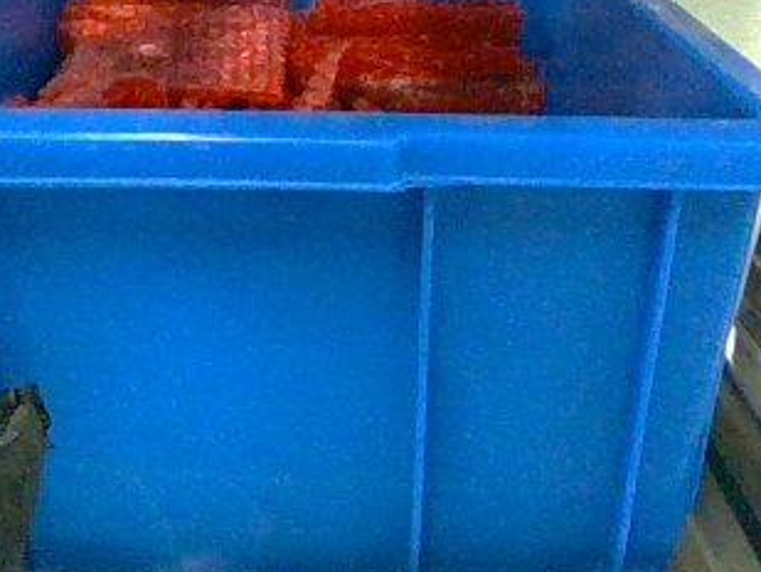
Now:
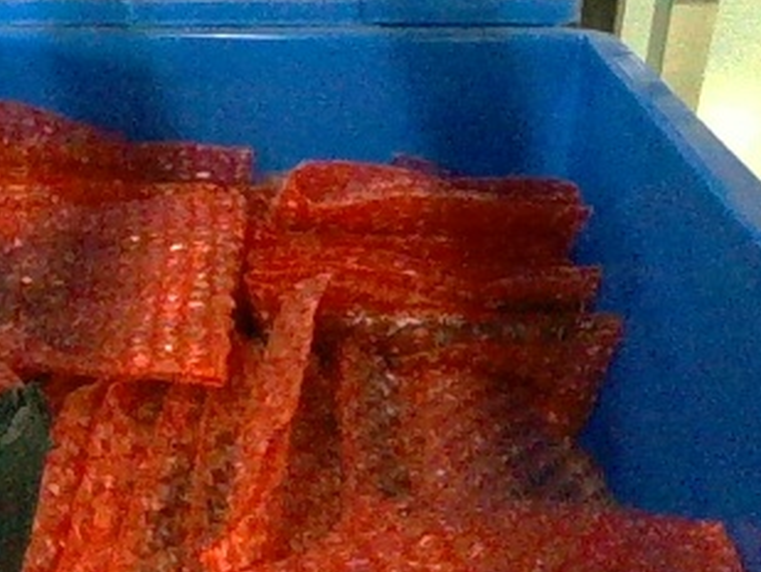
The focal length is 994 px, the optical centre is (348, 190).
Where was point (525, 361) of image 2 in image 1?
[479, 107]
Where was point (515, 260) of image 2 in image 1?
[474, 49]
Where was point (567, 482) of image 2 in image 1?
hidden
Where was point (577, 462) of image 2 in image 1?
hidden
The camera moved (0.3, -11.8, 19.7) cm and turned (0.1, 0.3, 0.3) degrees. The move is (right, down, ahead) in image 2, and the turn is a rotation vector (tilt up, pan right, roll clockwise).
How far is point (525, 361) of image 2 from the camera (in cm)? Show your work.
In image 1: (479, 107)
Lens distortion: small
With the camera's turn undone = (479, 107) rotated by (-0.1, -0.3, -0.3) degrees = (473, 108)
Shift in y = 108 - 361 = -253 px
Pixels from centre = 108 - 190 = -82 px
Depth = (focal length · move down - pixels from centre · move ahead) / shift = (994 · (-11.8) - (-82) · 19.7) / (-253) = (-11729.2 - (-1615.4)) / (-253) = -10113.8 / (-253) = 40.0 cm
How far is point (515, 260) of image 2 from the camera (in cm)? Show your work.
In image 1: (474, 49)
Lens distortion: small
With the camera's turn undone = (474, 49) rotated by (-0.1, -0.3, -0.3) degrees = (468, 50)
Shift in y = 50 - 260 = -210 px
Pixels from centre = 50 - 190 = -140 px
Depth = (focal length · move down - pixels from centre · move ahead) / shift = (994 · (-11.8) - (-140) · 19.7) / (-210) = (-11729.2 - (-2758)) / (-210) = -8971.2 / (-210) = 42.7 cm
